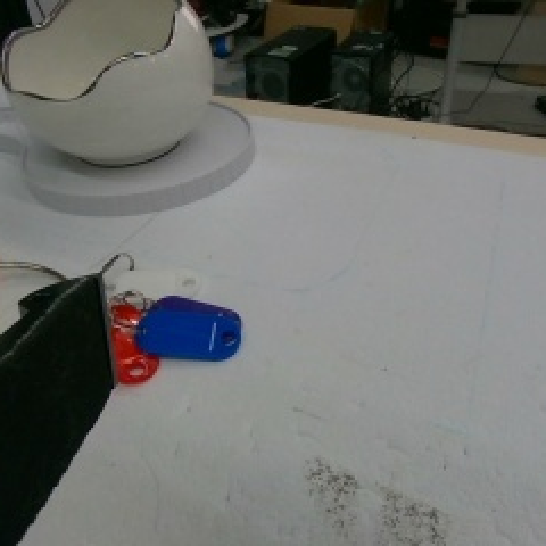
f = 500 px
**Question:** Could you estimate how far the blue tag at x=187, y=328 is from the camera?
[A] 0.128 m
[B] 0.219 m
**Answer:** [B]

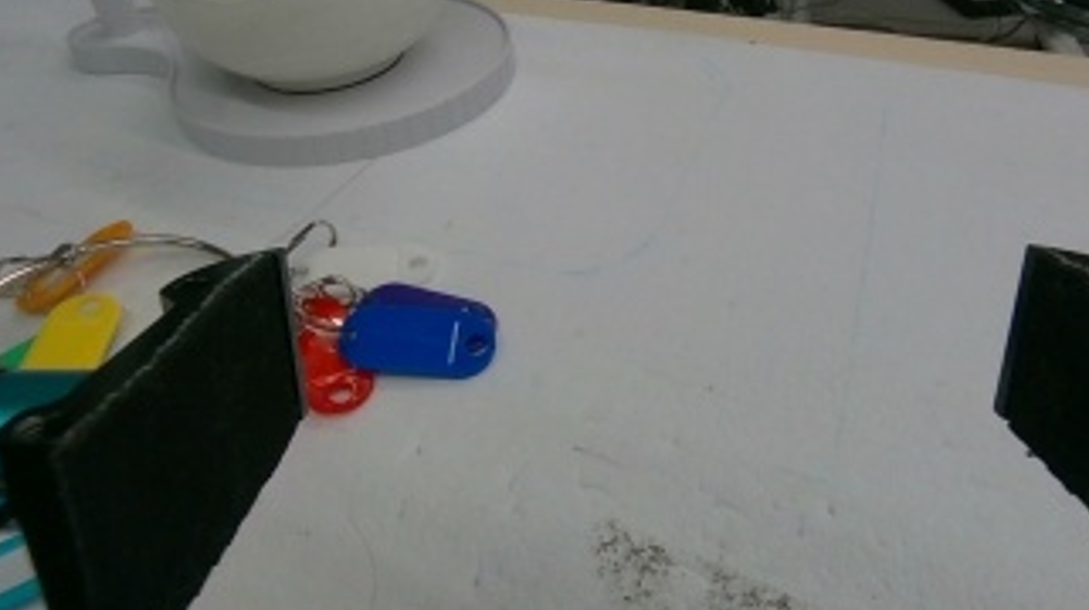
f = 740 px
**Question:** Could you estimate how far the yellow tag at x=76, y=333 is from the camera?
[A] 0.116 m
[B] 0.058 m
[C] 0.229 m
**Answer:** [C]

